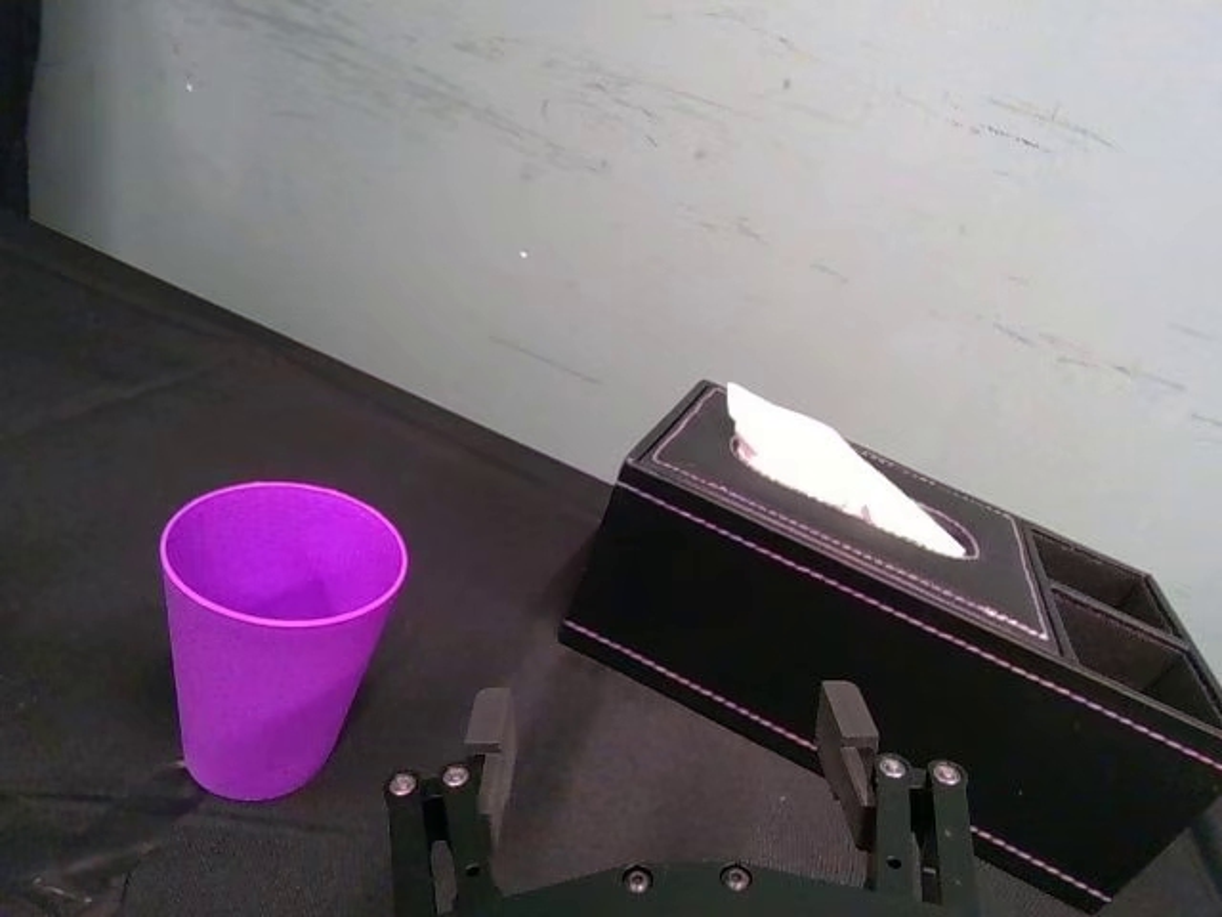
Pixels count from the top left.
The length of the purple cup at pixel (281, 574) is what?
Roughly 9.3 cm
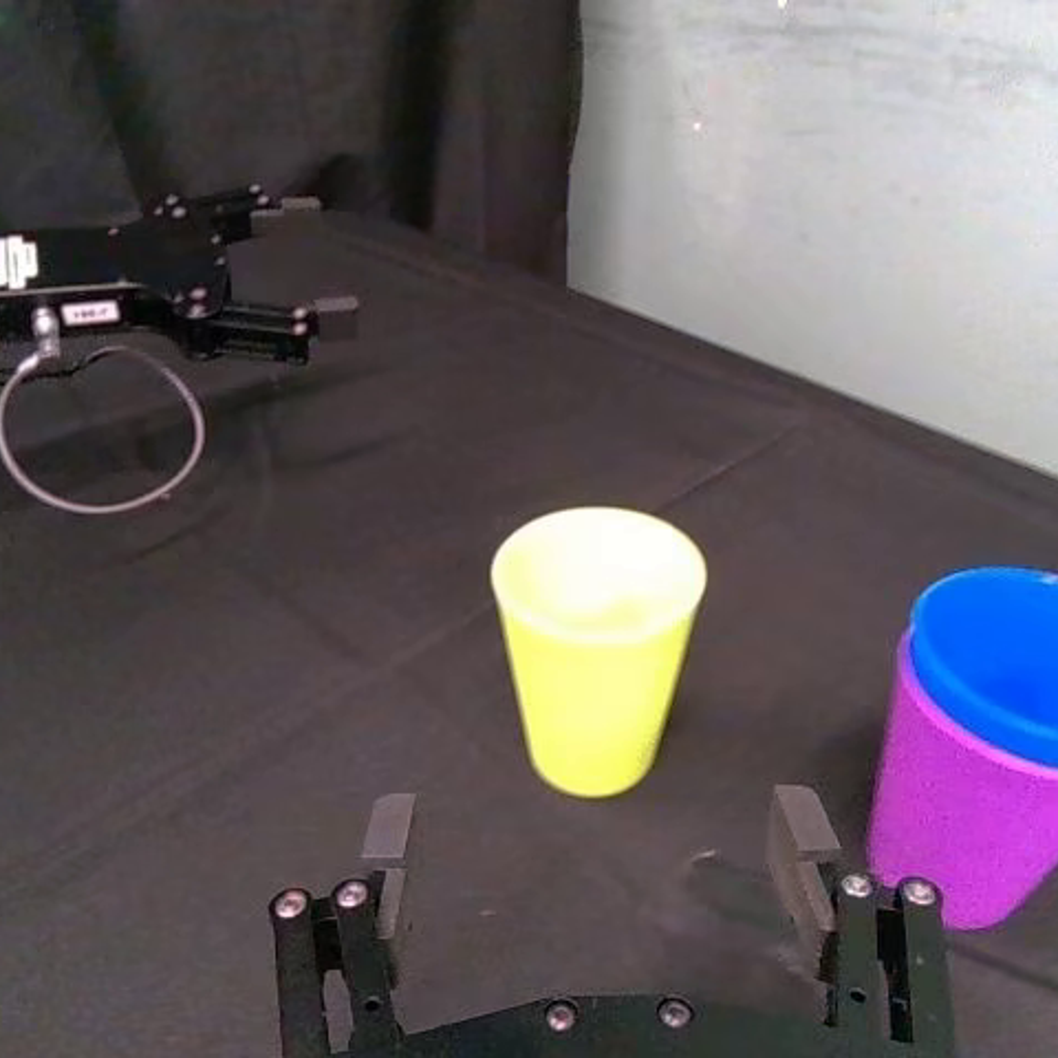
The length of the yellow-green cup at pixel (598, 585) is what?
Roughly 9.4 cm
